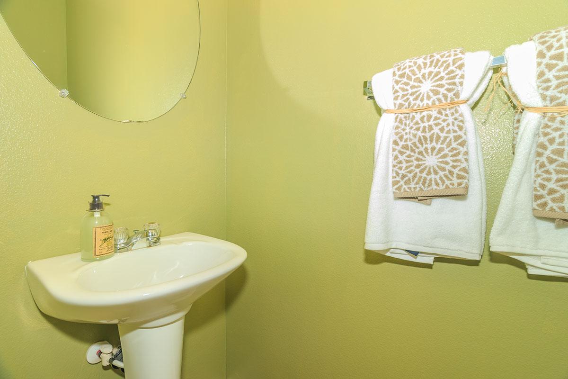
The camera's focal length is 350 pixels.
Tip to tip, the sink rim measures about 49.1 cm.
The real width of the folded towel @ (443, 213) is roughly 30.0 cm.
At its longest, the raffia ribbon tie @ (428, 107) measures roughly 21.1 cm.
From the image, the width of the liquid soap dispenser is estimated at 9.0 cm.
Comparing the liquid soap dispenser and the sink rim, the smaller distance from the camera belongs to the sink rim.
Out of the liquid soap dispenser and the folded towel @ (443, 213), the one that is bigger in person is the folded towel.
